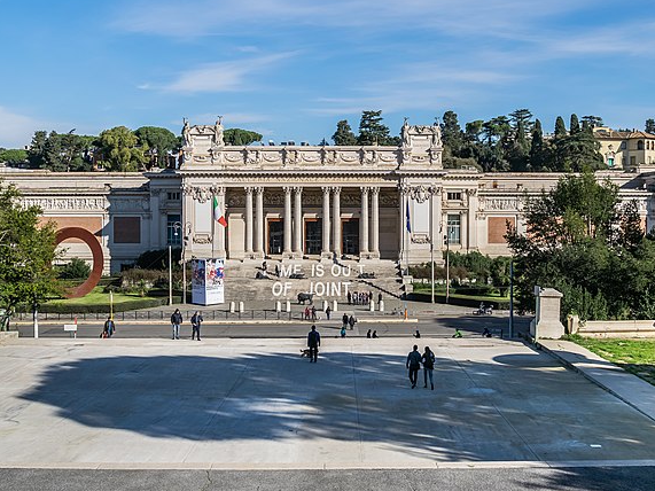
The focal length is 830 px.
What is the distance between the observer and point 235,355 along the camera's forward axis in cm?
3453

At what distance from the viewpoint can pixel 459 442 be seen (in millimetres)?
20599

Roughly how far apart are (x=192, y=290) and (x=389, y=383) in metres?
43.6

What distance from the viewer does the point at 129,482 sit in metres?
17.4

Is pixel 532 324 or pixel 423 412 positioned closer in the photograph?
pixel 423 412

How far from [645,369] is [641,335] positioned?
28.4 feet

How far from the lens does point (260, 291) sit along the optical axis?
2926 inches

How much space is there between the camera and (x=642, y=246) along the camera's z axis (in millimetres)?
48200

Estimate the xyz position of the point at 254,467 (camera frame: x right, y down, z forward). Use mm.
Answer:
(-1648, 4983, 18533)

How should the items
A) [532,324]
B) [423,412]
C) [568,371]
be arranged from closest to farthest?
[423,412] < [568,371] < [532,324]

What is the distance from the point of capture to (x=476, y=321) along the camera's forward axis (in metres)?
55.1

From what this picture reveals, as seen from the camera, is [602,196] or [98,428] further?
[602,196]

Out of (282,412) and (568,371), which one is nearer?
(282,412)

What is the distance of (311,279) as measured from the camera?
79.1 m

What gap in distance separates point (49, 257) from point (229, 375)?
75.5 feet

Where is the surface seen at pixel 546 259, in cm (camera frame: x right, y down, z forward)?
(1384, 91, 5214)

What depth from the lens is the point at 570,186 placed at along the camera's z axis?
59447 millimetres

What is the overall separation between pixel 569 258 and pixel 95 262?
87.9 feet

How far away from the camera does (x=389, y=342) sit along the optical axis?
39036mm

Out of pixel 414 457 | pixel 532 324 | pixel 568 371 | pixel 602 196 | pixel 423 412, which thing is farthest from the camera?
pixel 602 196

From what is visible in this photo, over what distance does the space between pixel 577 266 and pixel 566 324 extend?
8.31 meters

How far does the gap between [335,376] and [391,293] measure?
148 ft

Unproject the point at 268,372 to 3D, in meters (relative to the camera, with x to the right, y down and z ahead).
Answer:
(-2.16, 4.69, 30.53)
